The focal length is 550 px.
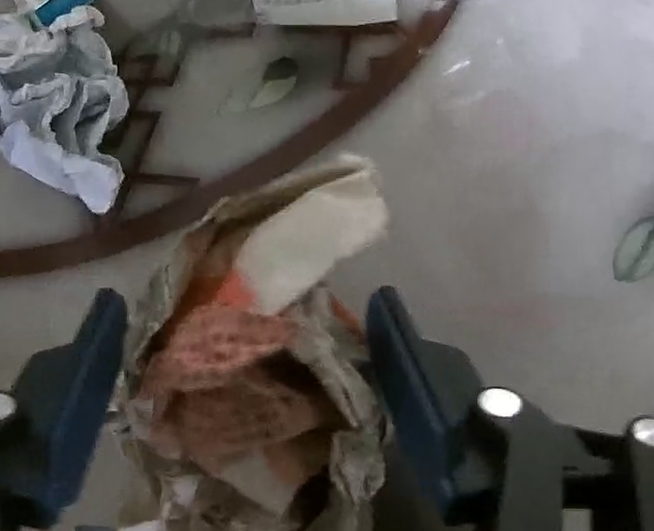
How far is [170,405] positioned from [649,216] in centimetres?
14.7

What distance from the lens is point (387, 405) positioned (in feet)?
0.344

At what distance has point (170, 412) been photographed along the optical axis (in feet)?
0.313

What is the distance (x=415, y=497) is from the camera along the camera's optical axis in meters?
0.131

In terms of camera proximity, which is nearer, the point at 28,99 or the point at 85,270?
the point at 28,99

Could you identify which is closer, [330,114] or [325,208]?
[325,208]

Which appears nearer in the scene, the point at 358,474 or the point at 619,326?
the point at 358,474

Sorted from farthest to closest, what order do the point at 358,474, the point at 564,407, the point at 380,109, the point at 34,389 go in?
1. the point at 380,109
2. the point at 564,407
3. the point at 358,474
4. the point at 34,389

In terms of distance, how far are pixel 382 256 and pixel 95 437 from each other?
0.098 metres

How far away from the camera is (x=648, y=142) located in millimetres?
162

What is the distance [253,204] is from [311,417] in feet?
0.144

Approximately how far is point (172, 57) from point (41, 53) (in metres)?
0.072

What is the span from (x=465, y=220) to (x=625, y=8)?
0.127m

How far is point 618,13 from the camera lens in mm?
186

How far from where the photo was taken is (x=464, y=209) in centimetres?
16.2

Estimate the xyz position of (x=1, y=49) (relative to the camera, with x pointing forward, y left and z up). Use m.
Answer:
(0.143, 0.105, 0.067)

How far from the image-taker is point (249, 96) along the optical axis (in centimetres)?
19.2

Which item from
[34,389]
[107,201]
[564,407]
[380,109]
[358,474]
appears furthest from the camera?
[380,109]

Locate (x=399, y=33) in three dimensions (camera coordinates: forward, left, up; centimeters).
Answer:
(19.6, -3.0, 8.8)

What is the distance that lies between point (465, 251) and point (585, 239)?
0.038 m

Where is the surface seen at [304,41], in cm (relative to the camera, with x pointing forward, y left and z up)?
(20.1, 0.8, 8.8)

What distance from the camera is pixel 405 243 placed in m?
0.161

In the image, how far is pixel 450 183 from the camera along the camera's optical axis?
167 mm
